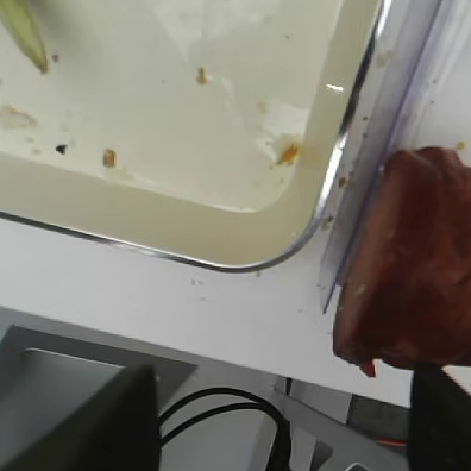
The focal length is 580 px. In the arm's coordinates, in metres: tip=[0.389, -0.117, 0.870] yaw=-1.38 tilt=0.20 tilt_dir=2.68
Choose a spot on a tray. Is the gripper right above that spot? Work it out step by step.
Tray: at (200, 251)
Going straight down, the gripper lands at: (312, 234)
Gap right in the picture: about -0.037 m
Gap up in the picture: about -0.009 m
Picture right, in the arm's axes = (cos(yaw), sin(yaw)) = (cos(-1.38), sin(-1.38)) = (0.190, -0.982)
Picture up, in the arm's axes = (-sin(yaw), cos(yaw)) = (0.982, 0.190)
Move = gap right * picture right + gap up * picture up = -0.037 * (0.190, -0.982) + (-0.009) * (0.982, 0.190) = (-0.016, 0.035) m
New position = tip + move = (0.389, -0.117) + (-0.016, 0.035) = (0.373, -0.082) m
Distance to move = sqrt((-0.016)^2 + 0.035^2) = 0.038 m
Lined up (within 0.02 m)? 0.038 >= 0.02, so no
